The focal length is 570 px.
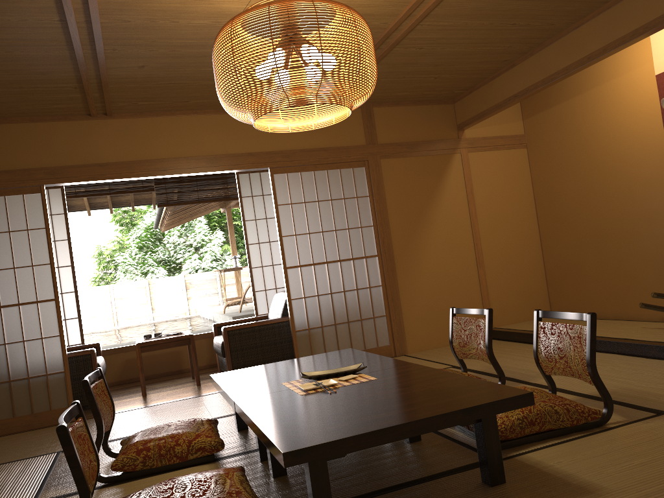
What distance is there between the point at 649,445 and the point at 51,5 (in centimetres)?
357

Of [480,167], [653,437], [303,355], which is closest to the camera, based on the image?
[653,437]

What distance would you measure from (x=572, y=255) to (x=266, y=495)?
14.5ft

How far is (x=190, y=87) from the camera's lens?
4.53 metres

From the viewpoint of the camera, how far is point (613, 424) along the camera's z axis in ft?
9.08

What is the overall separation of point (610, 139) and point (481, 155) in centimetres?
128

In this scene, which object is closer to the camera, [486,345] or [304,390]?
[304,390]

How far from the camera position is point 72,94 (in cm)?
431

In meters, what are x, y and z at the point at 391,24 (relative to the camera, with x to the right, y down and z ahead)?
(0.40, -1.58, 3.85)

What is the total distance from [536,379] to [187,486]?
8.34ft

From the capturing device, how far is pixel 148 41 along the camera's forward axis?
11.8ft

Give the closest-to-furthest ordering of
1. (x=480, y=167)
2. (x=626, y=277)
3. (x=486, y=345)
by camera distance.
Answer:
(x=486, y=345), (x=626, y=277), (x=480, y=167)

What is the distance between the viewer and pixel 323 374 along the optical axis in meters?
3.01

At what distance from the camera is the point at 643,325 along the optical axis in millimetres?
4864

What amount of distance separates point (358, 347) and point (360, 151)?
3768mm

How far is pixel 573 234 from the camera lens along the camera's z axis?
5.75 m

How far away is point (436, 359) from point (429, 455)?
250 centimetres

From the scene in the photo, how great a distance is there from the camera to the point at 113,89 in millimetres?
4337

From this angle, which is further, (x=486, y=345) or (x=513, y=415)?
(x=486, y=345)

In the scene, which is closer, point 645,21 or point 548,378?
point 548,378

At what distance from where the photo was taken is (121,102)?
4650 millimetres

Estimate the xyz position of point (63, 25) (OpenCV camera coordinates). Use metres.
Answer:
(-1.52, -1.32, 3.24)

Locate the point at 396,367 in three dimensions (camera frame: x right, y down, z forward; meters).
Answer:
(0.35, 0.58, 3.08)
